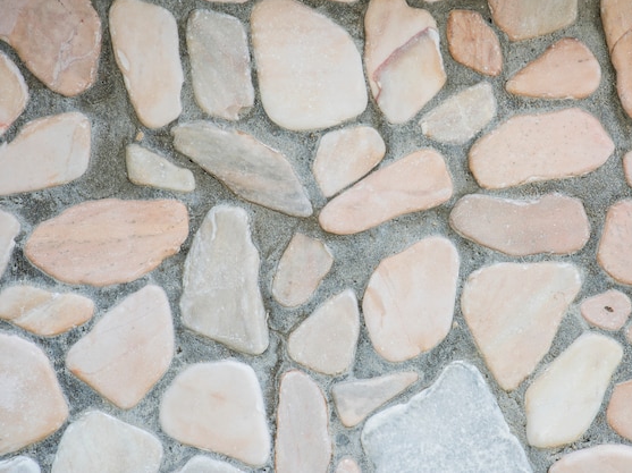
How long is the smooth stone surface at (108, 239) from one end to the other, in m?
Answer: 0.097 metres.
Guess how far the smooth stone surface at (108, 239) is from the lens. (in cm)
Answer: 72.0 centimetres.
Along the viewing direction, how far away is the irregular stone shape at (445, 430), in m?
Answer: 0.740 metres.
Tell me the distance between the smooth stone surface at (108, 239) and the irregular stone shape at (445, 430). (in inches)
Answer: 9.1 inches.
